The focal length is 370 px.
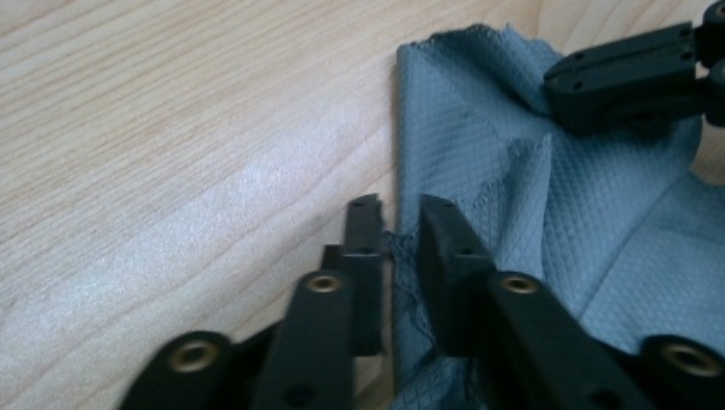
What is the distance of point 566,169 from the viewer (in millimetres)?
116

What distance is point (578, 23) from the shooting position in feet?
0.545

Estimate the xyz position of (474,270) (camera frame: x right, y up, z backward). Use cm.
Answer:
(2.2, -1.3, -7.3)

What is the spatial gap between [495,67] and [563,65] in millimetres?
19

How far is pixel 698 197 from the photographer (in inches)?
5.23

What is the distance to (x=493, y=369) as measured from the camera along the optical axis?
0.064m

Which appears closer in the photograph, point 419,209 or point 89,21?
point 419,209

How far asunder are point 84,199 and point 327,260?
0.250 feet

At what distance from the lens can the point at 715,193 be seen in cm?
13.5

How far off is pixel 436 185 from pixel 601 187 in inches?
1.95

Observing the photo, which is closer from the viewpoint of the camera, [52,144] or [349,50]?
[52,144]

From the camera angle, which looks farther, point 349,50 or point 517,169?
point 349,50

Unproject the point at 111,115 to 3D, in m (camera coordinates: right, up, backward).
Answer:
(-0.078, 0.028, -0.115)

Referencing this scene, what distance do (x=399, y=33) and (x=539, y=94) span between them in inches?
2.41

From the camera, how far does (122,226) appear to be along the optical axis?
10.4cm

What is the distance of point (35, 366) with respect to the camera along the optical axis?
3.55 inches

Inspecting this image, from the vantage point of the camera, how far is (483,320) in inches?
2.76

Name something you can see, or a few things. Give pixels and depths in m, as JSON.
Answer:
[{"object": "cloth", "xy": [599, 238], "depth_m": 0.103}]
